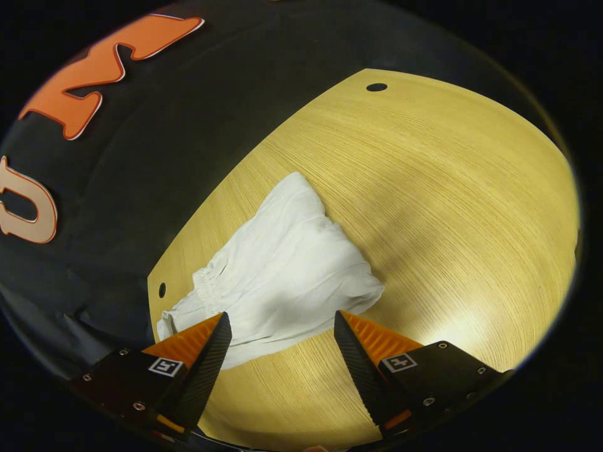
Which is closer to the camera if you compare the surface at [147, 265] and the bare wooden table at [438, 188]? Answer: bare wooden table at [438, 188]
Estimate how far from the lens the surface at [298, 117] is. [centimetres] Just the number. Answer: 45.5
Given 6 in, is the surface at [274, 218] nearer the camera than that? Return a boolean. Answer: False
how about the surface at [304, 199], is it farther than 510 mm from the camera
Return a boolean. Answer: False
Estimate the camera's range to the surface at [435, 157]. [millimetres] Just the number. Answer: 225
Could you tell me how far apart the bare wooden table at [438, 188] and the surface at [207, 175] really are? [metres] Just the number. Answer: 0.512
